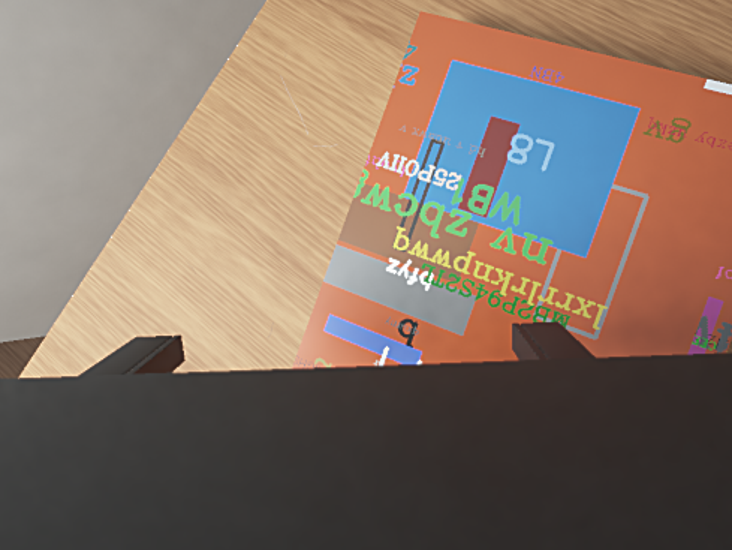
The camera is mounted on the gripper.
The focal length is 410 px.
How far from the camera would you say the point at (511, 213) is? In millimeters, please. 157mm
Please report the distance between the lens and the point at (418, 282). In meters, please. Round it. 0.17m
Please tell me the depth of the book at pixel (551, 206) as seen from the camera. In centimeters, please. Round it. 15cm
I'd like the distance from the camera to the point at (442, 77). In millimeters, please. 164mm
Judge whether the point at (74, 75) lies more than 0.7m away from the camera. No
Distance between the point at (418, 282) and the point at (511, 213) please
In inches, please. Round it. 2in
